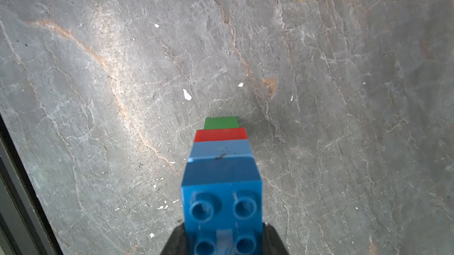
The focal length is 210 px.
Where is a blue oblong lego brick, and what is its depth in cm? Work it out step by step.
Position in the image: (214, 149)
Endpoints: (190, 152), (250, 148)
Apparent size = √((250 - 190)² + (152 - 148)²) = 60 px
True size ≈ 3.1 cm
Distance = focal length × true size / apparent size = 210 × 3.1 / 60 = 10.8 cm
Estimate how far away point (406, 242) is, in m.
0.263
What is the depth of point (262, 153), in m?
0.228
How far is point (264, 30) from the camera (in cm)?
19.6
